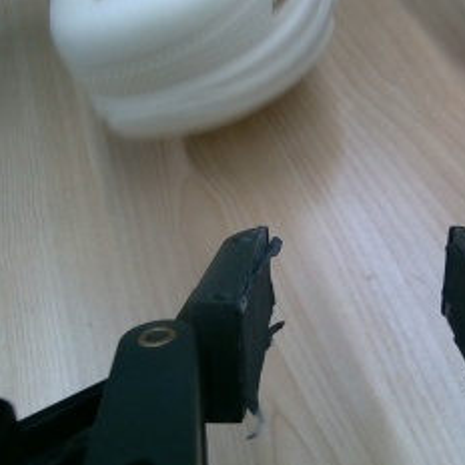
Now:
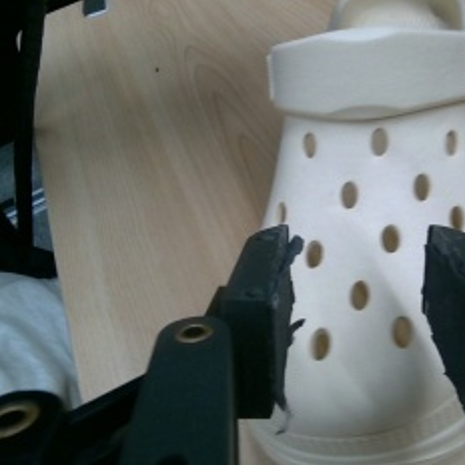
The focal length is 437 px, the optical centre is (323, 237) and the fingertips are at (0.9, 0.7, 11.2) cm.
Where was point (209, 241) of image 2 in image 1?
[106, 217]
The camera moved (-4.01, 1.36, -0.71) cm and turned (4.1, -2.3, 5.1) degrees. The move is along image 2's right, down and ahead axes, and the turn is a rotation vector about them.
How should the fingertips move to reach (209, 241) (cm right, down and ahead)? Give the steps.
In image 1: (106, 217)
Lens distortion: small
Corrected for the turn = (106, 217) rotated by (-4.1, 2.3, -5.1) degrees = (128, 267)
Parallax in x = 128 - 209 = -81 px
Pixels from centre = 128 - 323 = -195 px
Depth = (focal length * move right - pixels from centre * move ahead) / parallax = (437 * (-4.01) - (-195) * (-0.71)) / (-81) = (-1752.37 - 138.45) / (-81) = -1890.82 / (-81) = 23.3 cm
Right of the camera = (x - centre x) * depth / focal length = (209 - 323) * 23.3 / 437 = -6.1 cm
Down from the camera = (y - centre y) * depth / focal length = (241 - 237) * 23.3 / 437 = 0.2 cm
From the fingertips = (right, down, depth) - fingertips = (-6.1, 0.2, 23.3) - (0.9, 0.7, 11.2) = (-7.0, -0.5, 12.1) cm
Would closing now pinch that exact spot? no
